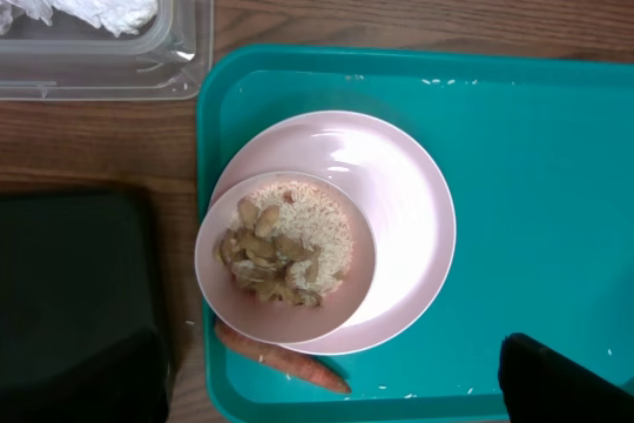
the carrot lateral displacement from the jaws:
left: 3 centimetres
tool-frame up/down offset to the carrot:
down: 17 centimetres
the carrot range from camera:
30 centimetres
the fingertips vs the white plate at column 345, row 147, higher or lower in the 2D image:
lower
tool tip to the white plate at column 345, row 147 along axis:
21 centimetres
